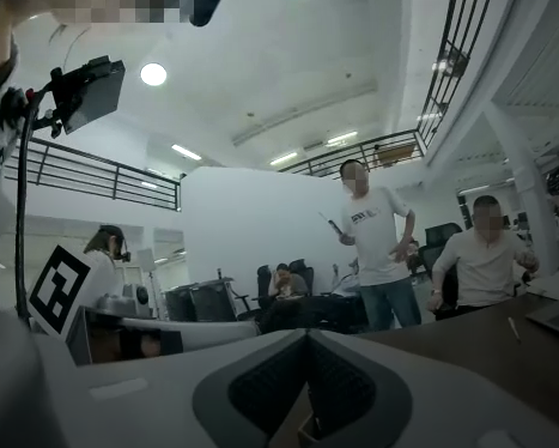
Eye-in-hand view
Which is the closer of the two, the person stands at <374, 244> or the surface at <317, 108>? person stands at <374, 244>
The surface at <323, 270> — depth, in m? 2.51
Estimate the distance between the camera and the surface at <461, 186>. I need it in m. 3.71
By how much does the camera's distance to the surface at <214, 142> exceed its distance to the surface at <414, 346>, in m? 5.77
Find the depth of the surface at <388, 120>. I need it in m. 5.07
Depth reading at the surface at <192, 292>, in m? 2.87
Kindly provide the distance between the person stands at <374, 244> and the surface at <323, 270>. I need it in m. 1.43
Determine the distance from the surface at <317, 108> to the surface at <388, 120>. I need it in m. 2.45
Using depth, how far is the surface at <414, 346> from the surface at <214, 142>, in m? 7.16
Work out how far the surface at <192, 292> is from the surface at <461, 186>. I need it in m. 7.26
